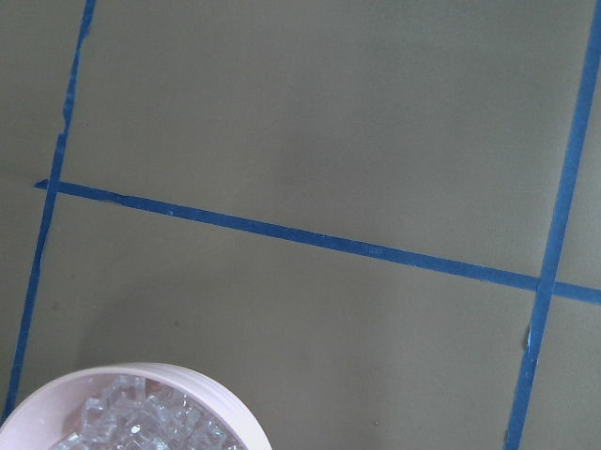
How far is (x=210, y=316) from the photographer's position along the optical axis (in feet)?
1.148

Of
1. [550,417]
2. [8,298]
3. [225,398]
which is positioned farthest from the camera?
[8,298]

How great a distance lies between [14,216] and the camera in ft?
1.259

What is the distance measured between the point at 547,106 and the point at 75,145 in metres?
0.378

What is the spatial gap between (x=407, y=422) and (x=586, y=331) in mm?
142

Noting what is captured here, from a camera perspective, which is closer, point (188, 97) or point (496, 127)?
point (496, 127)

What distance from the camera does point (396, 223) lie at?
0.326 m

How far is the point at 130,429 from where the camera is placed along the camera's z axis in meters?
0.316

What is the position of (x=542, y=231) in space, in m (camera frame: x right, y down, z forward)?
(0.171, 0.005, 0.309)

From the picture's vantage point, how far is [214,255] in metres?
0.351

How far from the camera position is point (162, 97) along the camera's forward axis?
36.2cm

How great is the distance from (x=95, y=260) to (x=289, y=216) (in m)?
0.173

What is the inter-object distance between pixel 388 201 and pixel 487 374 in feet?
0.474

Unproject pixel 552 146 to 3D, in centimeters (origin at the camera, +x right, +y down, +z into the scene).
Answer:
(17.9, -5.5, 30.9)

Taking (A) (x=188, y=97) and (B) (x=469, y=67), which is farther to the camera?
(A) (x=188, y=97)

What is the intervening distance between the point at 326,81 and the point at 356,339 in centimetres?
20.1

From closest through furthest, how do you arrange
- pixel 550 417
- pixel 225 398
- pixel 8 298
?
pixel 225 398, pixel 550 417, pixel 8 298

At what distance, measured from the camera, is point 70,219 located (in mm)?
374

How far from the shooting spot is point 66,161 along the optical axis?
0.376 meters

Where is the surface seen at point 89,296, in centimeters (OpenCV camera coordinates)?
(-18.0, 6.2, 36.9)

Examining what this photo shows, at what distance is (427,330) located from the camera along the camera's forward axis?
32.1 cm

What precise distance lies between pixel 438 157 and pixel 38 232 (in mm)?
342
